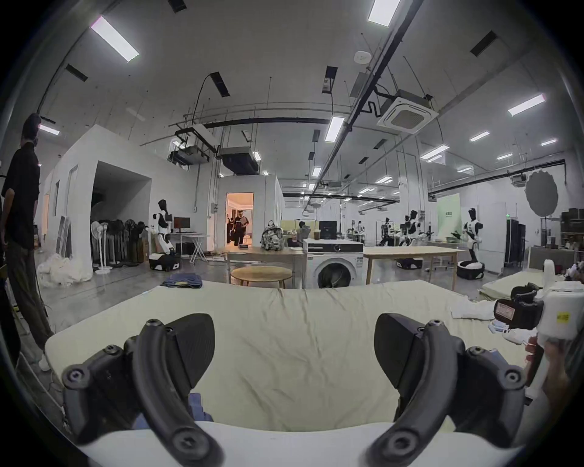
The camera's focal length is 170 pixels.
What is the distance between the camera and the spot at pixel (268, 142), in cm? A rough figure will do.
781
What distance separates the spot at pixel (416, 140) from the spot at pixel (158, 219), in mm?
9656
